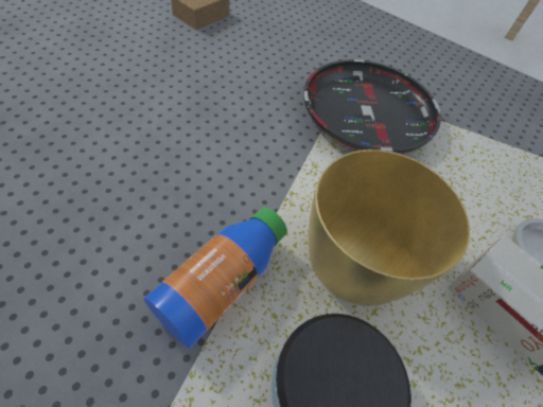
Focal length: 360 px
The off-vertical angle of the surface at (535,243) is 90°.
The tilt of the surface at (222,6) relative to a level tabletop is 89°.
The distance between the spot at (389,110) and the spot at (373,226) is 7 in.
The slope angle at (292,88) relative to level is 0°.
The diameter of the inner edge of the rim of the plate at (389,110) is 6 in.
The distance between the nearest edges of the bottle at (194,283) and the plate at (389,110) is 5 in.
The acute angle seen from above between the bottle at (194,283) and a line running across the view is 50°.
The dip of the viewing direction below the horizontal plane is 54°.
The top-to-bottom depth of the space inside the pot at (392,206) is 3 in.
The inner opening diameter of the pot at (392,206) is 4 in.
